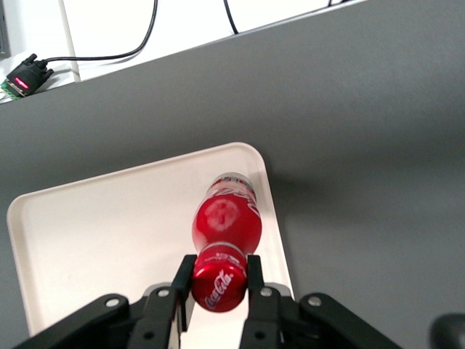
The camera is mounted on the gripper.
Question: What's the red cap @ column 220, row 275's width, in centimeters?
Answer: about 2.4 cm

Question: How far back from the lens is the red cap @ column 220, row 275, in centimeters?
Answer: about 12.4 cm

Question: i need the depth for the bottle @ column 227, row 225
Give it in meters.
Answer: about 0.172 m

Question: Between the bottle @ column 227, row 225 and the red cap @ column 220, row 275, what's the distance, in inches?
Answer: about 2.0 in

